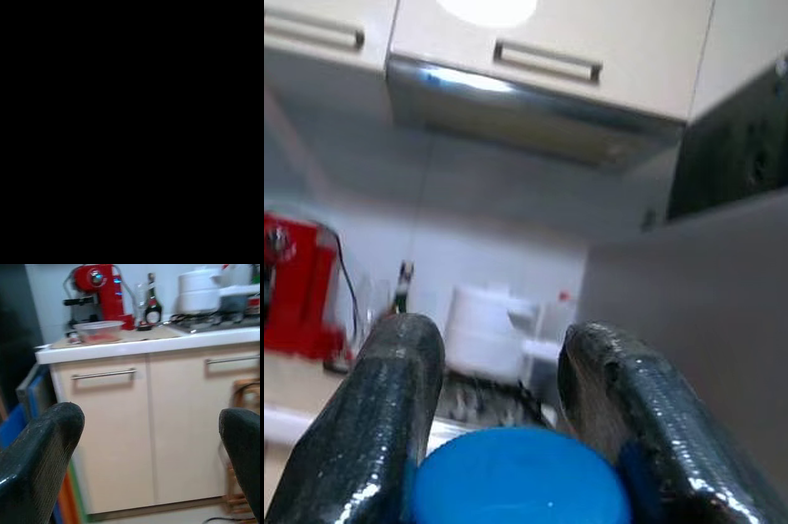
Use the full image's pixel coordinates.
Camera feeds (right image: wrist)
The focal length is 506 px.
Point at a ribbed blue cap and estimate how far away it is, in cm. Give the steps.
Pixel: (518, 512)
Endpoints: (412, 513), (628, 513)
Apparent size = 628 − 412 = 216 px
Real size ≈ 2.6 cm
Depth = focal length × real size ÷ apparent size = 506 × 2.6 ÷ 216 = 6.1 cm
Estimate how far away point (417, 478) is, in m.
0.064
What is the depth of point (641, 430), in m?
0.064
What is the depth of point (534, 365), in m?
1.011
